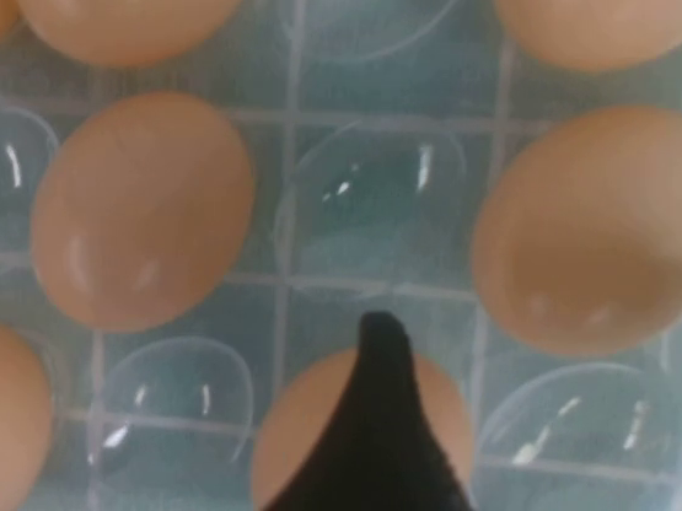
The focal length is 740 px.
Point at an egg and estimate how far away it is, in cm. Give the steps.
Pixel: (585, 243)
Endpoints: (583, 116), (583, 355)
Span in pixels = 355 - 116 = 239 px
Physical span ≈ 4.8 cm
Distance = focal length × physical span / span in pixels = 740 × 4.8 / 239 = 14.9 cm
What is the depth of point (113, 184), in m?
0.157
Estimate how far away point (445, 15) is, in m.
0.172
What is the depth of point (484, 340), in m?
0.179
